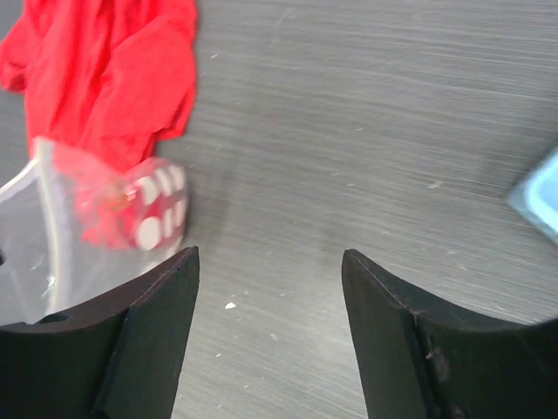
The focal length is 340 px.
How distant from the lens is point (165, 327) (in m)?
0.10

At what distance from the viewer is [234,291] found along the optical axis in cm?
42.1

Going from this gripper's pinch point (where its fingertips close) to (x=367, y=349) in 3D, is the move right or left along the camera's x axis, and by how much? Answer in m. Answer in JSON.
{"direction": "right", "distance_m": 0.032}

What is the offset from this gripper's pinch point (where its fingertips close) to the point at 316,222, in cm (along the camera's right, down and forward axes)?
(5.1, -0.8, 24.7)

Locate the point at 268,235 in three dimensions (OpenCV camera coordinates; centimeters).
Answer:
(-0.7, 2.6, 41.2)

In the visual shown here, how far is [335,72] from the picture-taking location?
400 mm

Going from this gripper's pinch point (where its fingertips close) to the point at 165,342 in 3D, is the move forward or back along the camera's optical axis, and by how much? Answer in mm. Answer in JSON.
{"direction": "back", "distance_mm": 47}

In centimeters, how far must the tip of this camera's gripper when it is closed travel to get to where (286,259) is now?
25.8

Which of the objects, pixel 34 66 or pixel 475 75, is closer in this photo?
pixel 475 75

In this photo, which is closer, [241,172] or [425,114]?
[425,114]

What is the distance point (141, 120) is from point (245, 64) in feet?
0.50

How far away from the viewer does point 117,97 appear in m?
0.44

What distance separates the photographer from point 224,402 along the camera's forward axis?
0.42m

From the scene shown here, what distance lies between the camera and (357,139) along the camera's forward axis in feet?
1.27

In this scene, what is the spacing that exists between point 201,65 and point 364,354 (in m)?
0.44

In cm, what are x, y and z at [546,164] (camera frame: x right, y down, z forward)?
(26.8, -4.8, 33.4)

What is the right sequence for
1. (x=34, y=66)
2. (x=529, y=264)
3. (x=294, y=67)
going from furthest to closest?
1. (x=34, y=66)
2. (x=294, y=67)
3. (x=529, y=264)

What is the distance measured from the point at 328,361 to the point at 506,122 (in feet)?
1.04

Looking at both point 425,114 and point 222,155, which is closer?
point 425,114

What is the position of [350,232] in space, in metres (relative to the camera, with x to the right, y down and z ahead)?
(0.085, 0.021, 0.385)

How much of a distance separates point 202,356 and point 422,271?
28.2 centimetres

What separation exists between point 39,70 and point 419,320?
0.59 metres

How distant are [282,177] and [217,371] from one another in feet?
0.82

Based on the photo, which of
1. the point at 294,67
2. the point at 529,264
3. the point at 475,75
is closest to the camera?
the point at 529,264

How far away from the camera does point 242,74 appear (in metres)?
0.43

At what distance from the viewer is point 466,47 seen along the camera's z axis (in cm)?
36.1

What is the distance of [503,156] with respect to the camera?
34.6cm
